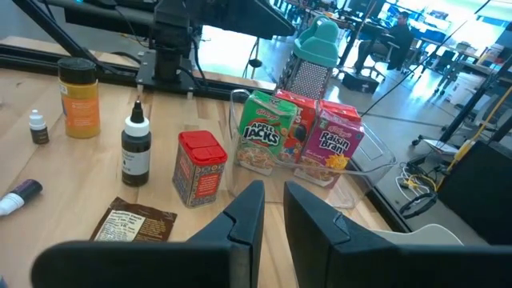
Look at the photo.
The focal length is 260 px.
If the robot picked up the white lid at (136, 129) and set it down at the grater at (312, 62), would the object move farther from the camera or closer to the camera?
Farther.

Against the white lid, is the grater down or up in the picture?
Up.

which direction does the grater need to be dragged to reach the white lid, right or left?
Left.

